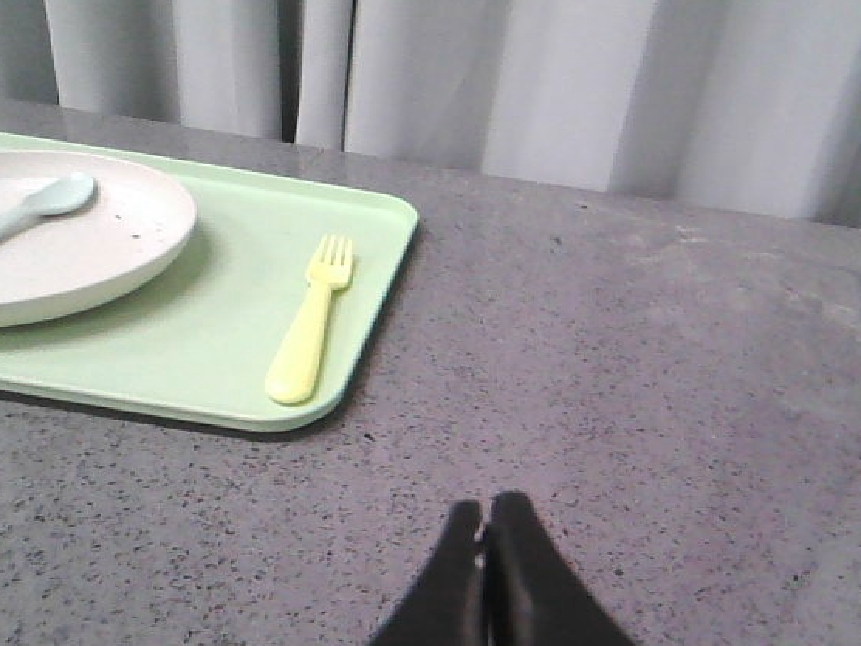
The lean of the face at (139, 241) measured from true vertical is 87°.
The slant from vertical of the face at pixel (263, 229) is 89°.
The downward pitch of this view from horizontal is 32°.
